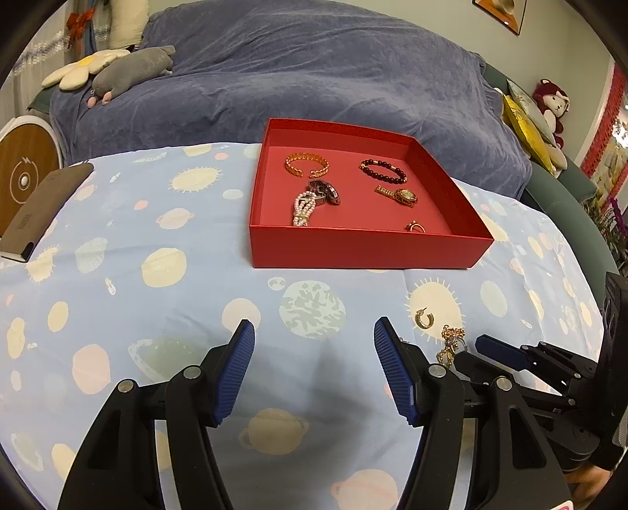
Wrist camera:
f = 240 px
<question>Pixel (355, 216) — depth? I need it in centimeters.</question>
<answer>26.5 cm</answer>
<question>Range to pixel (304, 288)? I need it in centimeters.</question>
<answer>19.7 cm</answer>
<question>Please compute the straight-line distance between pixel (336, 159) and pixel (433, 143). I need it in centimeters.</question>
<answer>61.6 cm</answer>
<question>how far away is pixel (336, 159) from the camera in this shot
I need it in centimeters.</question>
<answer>33.9 cm</answer>
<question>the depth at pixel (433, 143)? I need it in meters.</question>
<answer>0.725 m</answer>
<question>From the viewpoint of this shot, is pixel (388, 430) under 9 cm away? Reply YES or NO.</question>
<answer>NO</answer>
